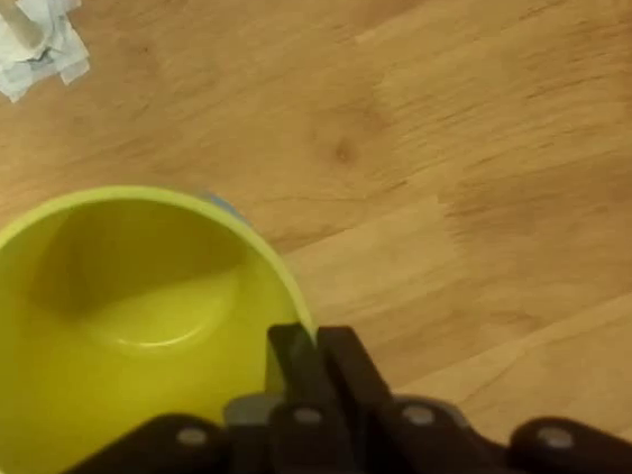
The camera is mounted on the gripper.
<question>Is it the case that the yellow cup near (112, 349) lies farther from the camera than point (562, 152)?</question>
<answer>No</answer>
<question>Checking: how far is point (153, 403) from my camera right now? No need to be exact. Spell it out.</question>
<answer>Twenty-three centimetres</answer>
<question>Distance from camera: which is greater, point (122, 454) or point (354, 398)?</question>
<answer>Point (354, 398)</answer>
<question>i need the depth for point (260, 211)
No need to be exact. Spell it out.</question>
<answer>Thirty-six centimetres</answer>
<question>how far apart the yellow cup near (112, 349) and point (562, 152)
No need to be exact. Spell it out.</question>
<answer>Twenty-three centimetres</answer>
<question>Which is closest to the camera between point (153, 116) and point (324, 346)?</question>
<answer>Point (324, 346)</answer>
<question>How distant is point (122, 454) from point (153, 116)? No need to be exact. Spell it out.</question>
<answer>Twenty-four centimetres</answer>
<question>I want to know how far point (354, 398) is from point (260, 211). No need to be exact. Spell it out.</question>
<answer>Twenty-two centimetres</answer>
